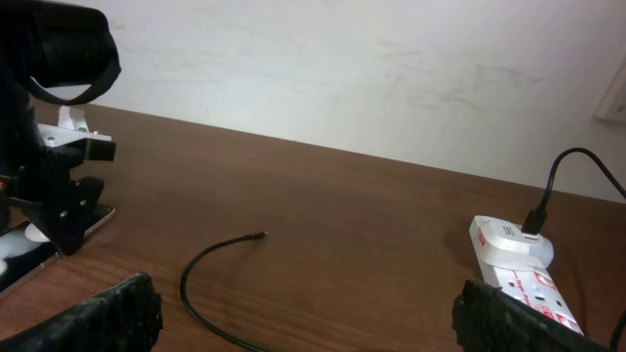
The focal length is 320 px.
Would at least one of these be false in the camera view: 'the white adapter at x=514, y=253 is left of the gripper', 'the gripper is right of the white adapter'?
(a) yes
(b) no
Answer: a
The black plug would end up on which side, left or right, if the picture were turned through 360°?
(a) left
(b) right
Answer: b
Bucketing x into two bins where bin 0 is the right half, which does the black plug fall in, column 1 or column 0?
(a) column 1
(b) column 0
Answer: b
